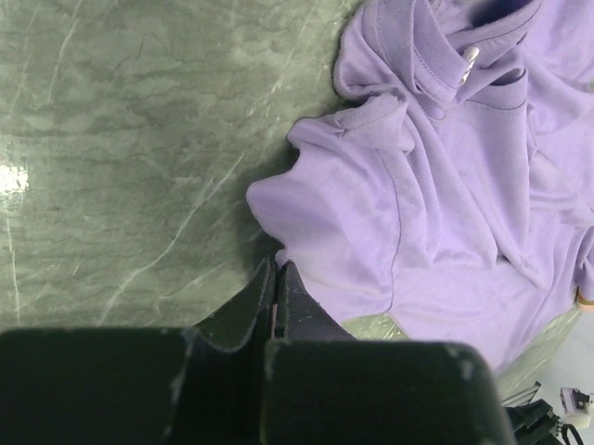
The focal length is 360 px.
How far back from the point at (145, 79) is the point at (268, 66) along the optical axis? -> 2.5 cm
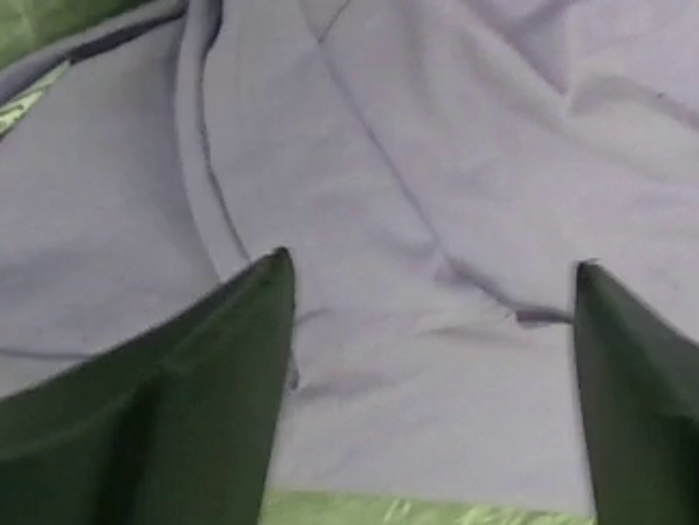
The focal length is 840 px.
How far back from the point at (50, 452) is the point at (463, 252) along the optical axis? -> 28.0 cm
